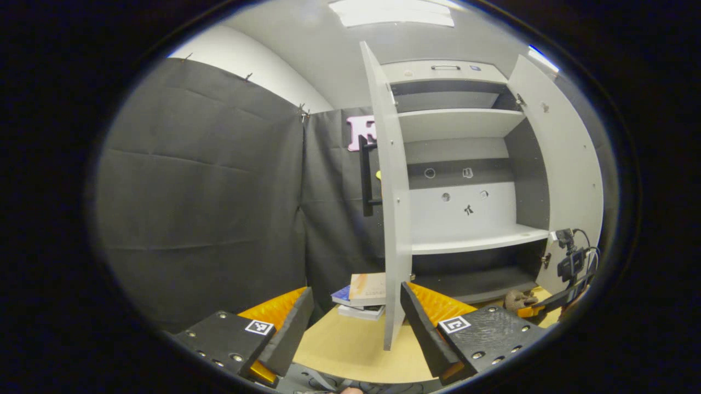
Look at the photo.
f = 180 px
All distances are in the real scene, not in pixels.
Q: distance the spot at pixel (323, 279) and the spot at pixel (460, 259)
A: 93.7cm
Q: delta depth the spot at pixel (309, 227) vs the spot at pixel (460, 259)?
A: 55.5cm
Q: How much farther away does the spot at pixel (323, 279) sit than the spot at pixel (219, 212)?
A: 48.6cm
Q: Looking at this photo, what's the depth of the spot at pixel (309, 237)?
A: 115.3cm
